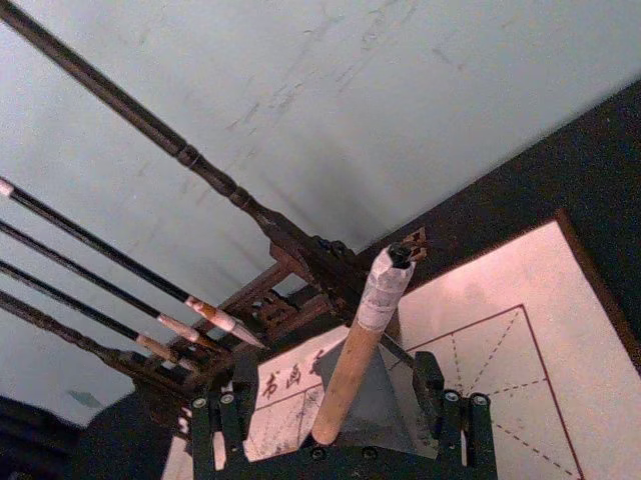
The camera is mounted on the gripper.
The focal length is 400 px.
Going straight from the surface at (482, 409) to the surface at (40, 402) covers 101 centimeters.
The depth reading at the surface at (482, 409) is 13 centimeters.
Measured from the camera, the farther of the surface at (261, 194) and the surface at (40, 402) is the surface at (40, 402).
